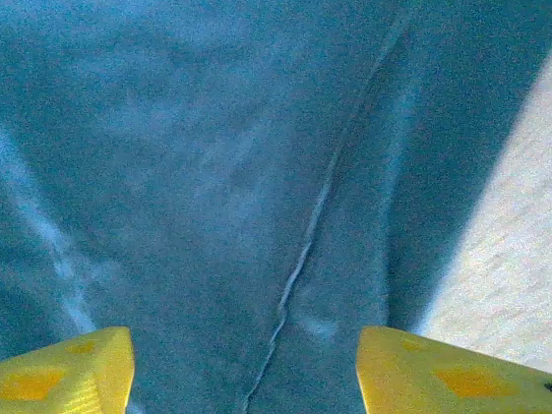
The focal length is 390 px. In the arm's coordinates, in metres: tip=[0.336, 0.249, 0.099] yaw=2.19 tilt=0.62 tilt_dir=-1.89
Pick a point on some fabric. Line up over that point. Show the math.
Fabric: at (224, 160)
Going straight down, the gripper lands at: (319, 284)
Offset right in the image ≈ -0.047 m
Offset up in the image ≈ 0.059 m
Image right, in the arm's axes = (cos(yaw), sin(yaw)) = (cos(2.19), sin(2.19)) = (-0.580, 0.814)
Image up, in the arm's axes = (-sin(yaw), cos(yaw)) = (-0.814, -0.580)
Move = offset right × image right + offset up × image up = -0.047 × (-0.580, 0.814) + 0.059 × (-0.814, -0.580) = (-0.021, -0.072) m
Target = tip + move = (0.336, 0.249) + (-0.021, -0.072) = (0.315, 0.177) m
Distance to move = √((-0.021)² + (-0.072)²) = 0.075 m
Lined up to begin with (within 0.02 m)? 0.075 ≥ 0.02, so no
